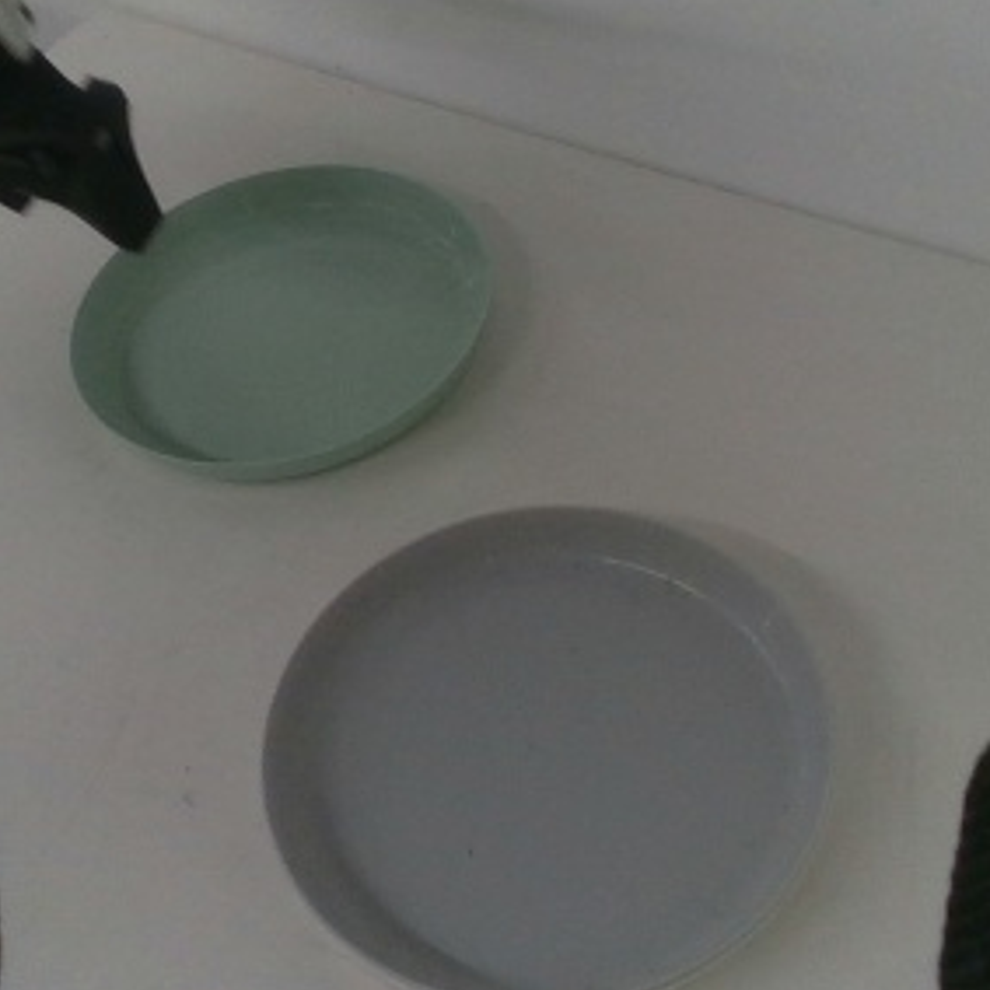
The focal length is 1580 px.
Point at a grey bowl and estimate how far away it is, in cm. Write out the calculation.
Position in the image: (547, 757)
Endpoints: (264, 759), (827, 759)
Size in pixels = 827 - 264 = 563 px
Actual size ~ 18.2 cm
Distance = focal length * actual size / size in pixels = 1580 * 18.2 / 563 = 51.1 cm
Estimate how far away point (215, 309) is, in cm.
70.7
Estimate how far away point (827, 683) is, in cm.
53.0
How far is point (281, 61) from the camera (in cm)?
84.2
